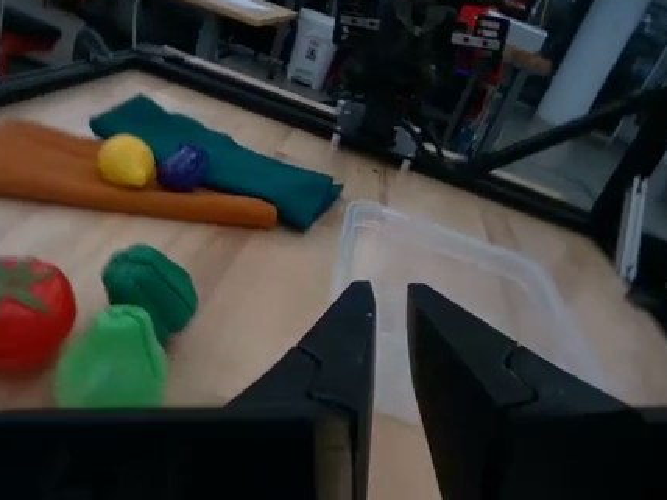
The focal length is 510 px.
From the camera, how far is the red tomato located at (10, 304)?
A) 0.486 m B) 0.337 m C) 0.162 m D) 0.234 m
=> D) 0.234 m
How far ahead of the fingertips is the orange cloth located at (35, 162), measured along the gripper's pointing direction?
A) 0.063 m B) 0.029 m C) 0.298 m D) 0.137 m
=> C) 0.298 m
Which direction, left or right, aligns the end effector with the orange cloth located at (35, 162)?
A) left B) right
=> A) left
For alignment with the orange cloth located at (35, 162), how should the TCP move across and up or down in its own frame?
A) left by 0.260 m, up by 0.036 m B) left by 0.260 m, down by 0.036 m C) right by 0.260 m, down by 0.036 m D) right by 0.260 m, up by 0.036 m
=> B) left by 0.260 m, down by 0.036 m
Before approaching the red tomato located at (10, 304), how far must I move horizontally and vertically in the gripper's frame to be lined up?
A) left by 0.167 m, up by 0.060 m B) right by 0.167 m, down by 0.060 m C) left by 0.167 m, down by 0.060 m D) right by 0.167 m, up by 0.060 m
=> C) left by 0.167 m, down by 0.060 m
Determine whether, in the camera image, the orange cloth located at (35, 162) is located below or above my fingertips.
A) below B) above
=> B) above
